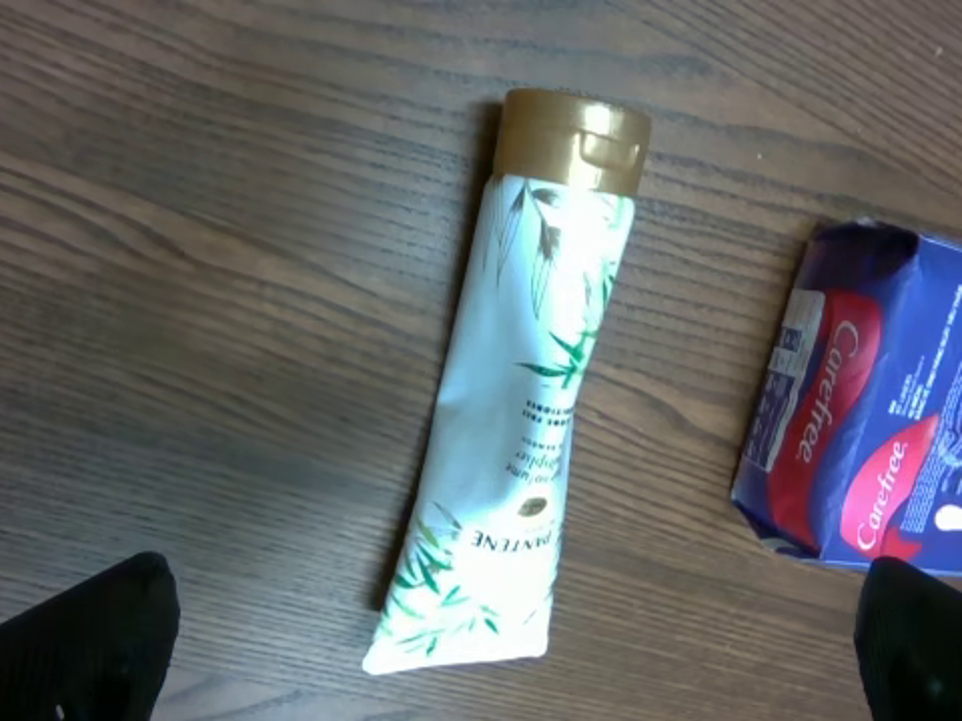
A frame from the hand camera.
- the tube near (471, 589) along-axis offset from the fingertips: 0.10 metres
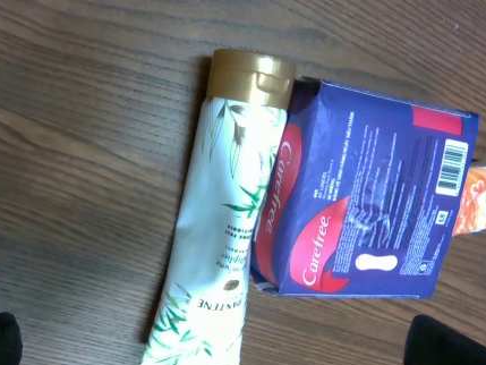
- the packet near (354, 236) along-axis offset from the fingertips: 0.11 metres
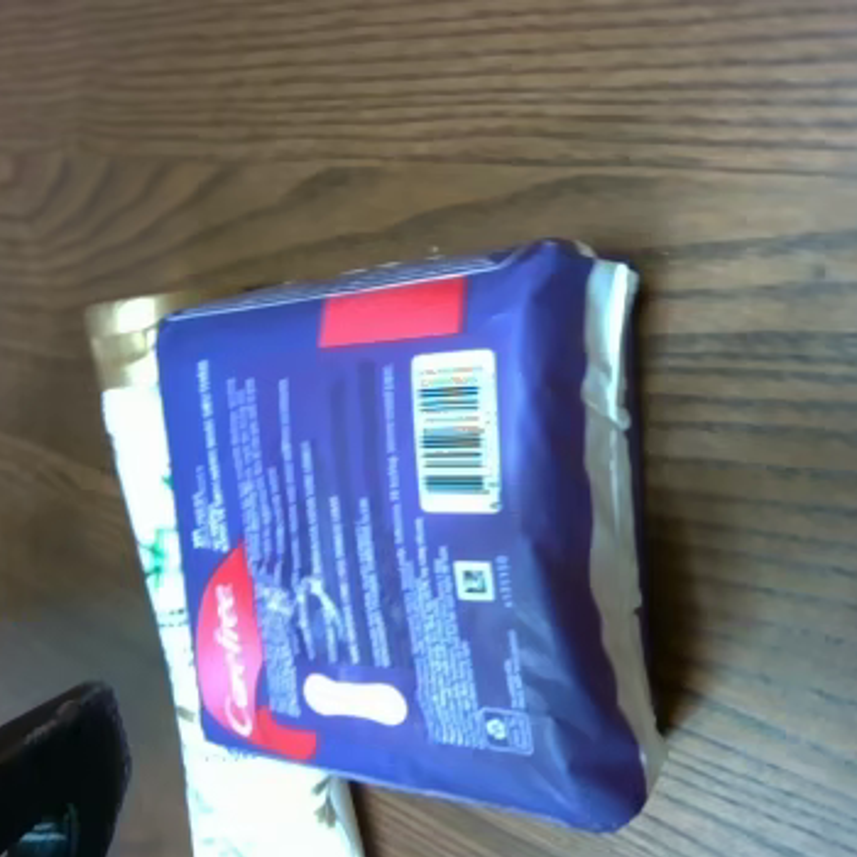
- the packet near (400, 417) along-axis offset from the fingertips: 0.08 metres
